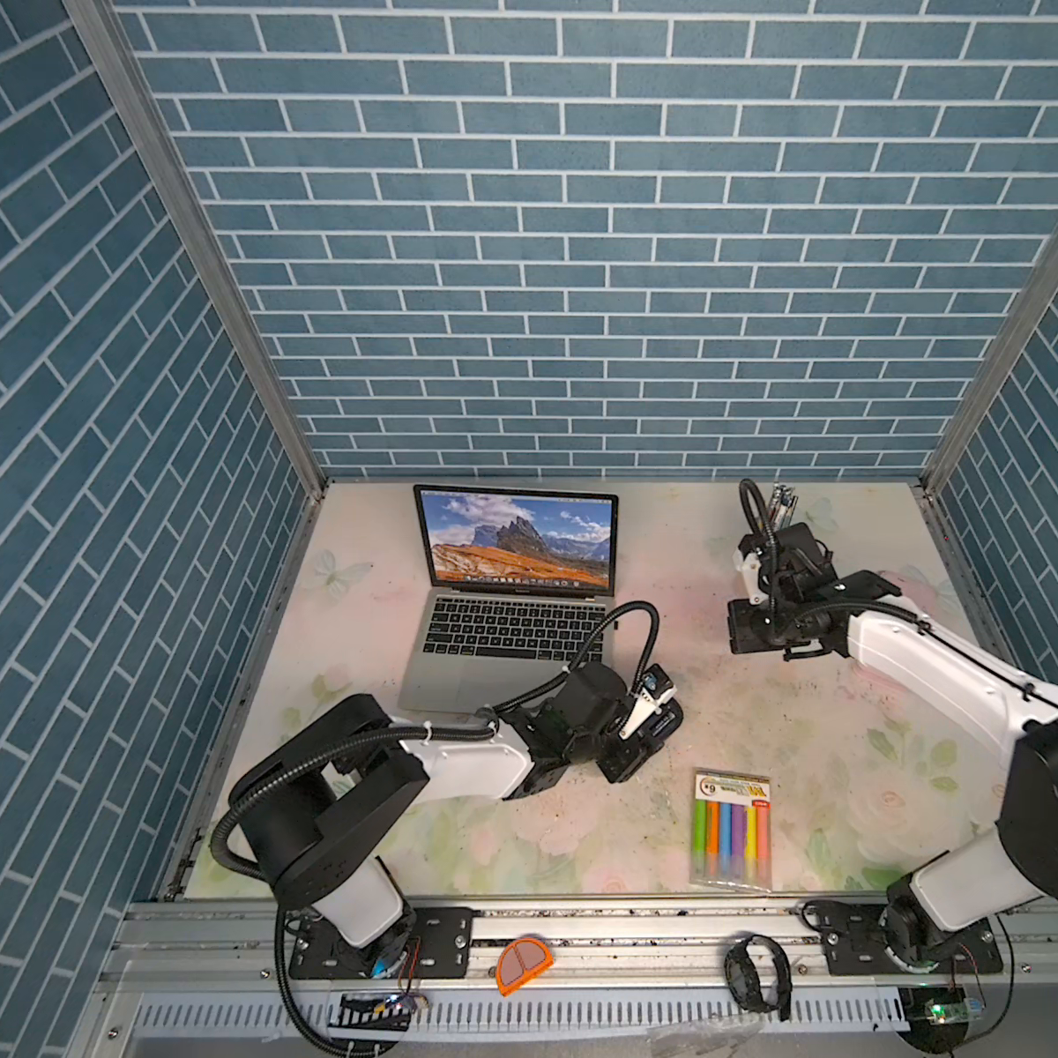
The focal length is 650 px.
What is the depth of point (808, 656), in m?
0.698
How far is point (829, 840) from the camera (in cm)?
83.5
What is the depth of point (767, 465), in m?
1.246
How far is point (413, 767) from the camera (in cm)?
47.7
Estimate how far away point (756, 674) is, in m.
0.979
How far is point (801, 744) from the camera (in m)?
0.918
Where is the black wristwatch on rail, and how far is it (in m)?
(743, 978), 0.693 m
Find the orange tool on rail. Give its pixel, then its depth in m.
(522, 962), 0.713 m
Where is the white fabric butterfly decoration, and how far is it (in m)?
(323, 561), 1.115 m
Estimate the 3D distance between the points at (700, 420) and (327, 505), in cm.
70.7
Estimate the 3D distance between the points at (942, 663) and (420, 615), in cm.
76.3
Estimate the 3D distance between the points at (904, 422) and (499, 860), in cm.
98.6
